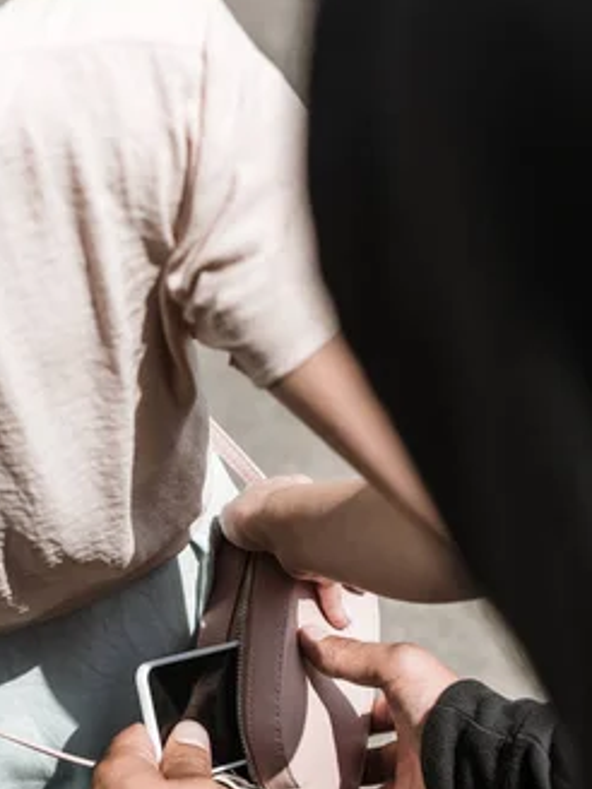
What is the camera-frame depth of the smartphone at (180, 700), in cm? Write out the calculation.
Opposite edges: (218, 644), (218, 776)
Real size parallel to the image plane: about 9.3 cm
Apparent size = 776 - 644 = 132 px
Focal length: about 1760 px
Distance from the camera = focal length * real size / apparent size = 1760 * 9.3 / 132 = 124.0 cm
